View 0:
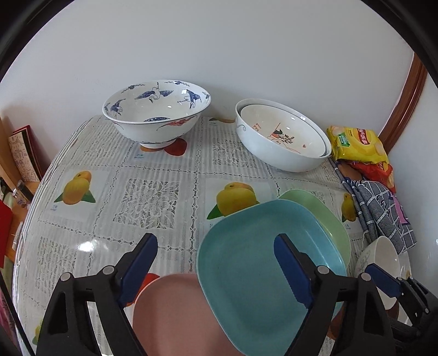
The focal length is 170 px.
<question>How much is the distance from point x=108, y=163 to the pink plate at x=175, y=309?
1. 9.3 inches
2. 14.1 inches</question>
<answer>1</answer>
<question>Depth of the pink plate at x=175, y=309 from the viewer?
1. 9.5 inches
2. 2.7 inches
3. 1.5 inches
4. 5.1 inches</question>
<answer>4</answer>
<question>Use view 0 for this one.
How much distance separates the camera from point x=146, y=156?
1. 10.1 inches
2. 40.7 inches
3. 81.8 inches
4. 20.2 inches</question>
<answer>1</answer>
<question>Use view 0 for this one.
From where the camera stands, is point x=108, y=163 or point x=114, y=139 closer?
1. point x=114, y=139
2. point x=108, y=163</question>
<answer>2</answer>
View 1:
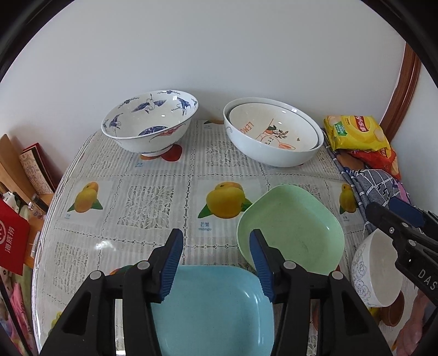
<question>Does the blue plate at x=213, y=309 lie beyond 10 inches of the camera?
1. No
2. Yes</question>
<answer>1</answer>
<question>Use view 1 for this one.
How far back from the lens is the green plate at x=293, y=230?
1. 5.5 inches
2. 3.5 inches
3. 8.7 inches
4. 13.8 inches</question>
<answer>3</answer>
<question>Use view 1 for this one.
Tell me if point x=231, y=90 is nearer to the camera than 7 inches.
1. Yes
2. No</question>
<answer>2</answer>
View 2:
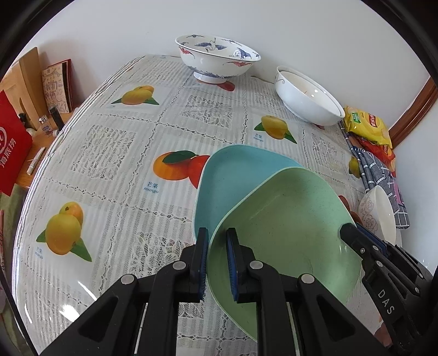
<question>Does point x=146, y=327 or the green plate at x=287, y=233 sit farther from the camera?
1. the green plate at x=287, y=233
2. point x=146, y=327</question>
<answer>1</answer>
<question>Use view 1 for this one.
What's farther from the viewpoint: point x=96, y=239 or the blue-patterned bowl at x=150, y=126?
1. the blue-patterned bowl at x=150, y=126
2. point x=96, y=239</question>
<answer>1</answer>
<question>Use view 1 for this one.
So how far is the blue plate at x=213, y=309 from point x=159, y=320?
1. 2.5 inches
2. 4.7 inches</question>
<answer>1</answer>
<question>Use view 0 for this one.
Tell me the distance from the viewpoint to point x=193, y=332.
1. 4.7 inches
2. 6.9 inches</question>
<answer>1</answer>
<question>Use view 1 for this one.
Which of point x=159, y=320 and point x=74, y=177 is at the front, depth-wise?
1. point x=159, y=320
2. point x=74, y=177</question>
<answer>1</answer>
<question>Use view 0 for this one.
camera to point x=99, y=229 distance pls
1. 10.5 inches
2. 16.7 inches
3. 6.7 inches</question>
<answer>3</answer>
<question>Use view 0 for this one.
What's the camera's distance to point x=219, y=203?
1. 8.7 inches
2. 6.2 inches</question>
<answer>1</answer>
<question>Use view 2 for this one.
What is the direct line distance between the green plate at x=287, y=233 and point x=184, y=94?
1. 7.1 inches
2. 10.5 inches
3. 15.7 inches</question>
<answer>2</answer>
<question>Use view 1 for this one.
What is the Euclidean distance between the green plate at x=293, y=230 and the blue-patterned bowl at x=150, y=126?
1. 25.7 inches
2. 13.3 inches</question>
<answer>2</answer>
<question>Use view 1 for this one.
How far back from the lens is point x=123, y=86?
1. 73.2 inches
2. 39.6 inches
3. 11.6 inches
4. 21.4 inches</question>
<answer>3</answer>
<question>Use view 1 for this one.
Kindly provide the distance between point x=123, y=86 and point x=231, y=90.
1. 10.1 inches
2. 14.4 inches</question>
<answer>1</answer>
